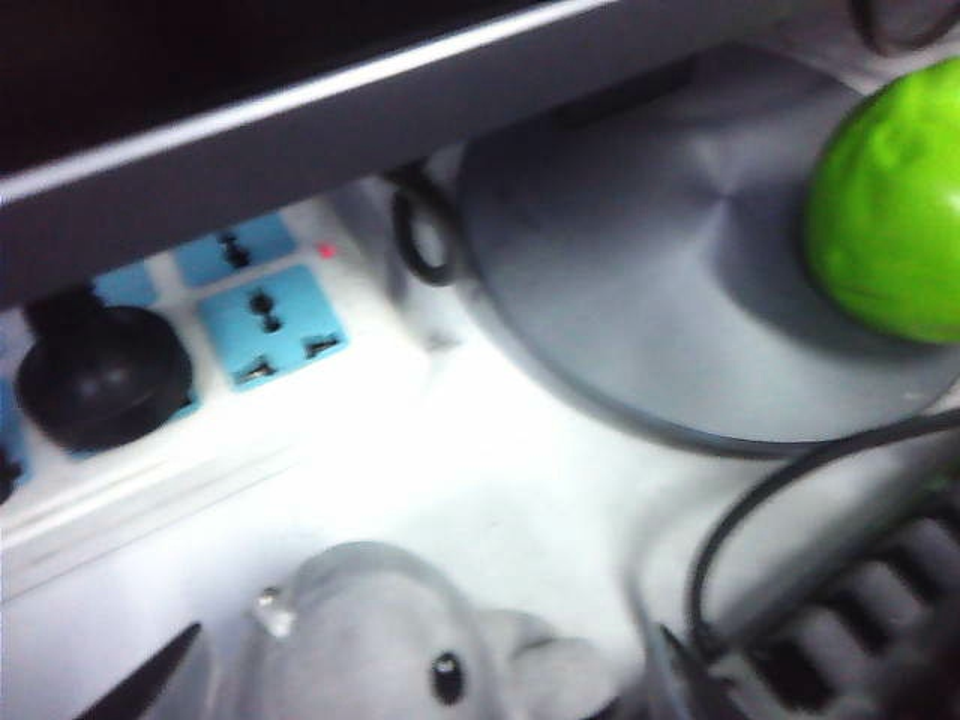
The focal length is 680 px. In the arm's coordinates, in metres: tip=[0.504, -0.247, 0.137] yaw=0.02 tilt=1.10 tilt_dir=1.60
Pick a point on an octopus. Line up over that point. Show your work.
Octopus: at (396, 645)
Spot straight below the gripper: (441, 677)
Error right in the picture ≈ -0.008 m
Error up in the picture ≈ 0.005 m
Picture right, in the arm's axes = (cos(yaw), sin(yaw)) = (cos(0.02), sin(0.02)) = (1.000, 0.020)
Picture up, in the arm's axes = (-sin(yaw), cos(yaw)) = (-0.020, 1.000)
Move = error right × picture right + error up × picture up = -0.008 × (1.000, 0.020) + 0.005 × (-0.020, 1.000) = (-0.008, 0.005) m
New position = tip + move = (0.504, -0.247) + (-0.008, 0.005) = (0.496, -0.242) m
Distance to move = √((-0.008)² + 0.005²) = 0.009 m
Lined up before moving (within 0.02 m)? 0.009 < 0.02, so yes
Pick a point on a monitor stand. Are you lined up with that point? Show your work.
Monitor stand: at (674, 300)
Spot straight below the gripper: (441, 677)
Error right in the picture ≈ 0.068 m
Error up in the picture ≈ 0.127 m
Picture right, in the arm's axes = (cos(yaw), sin(yaw)) = (cos(0.02), sin(0.02)) = (1.000, 0.020)
Picture up, in the arm's axes = (-sin(yaw), cos(yaw)) = (-0.020, 1.000)
Move = error right × picture right + error up × picture up = 0.068 × (1.000, 0.020) + 0.127 × (-0.020, 1.000) = (0.065, 0.128) m
New position = tip + move = (0.504, -0.247) + (0.065, 0.128) = (0.569, -0.119) m
Distance to move = √(0.065² + 0.128²) = 0.144 m
Lined up (within 0.02 m)? 0.144 ≥ 0.02, so no
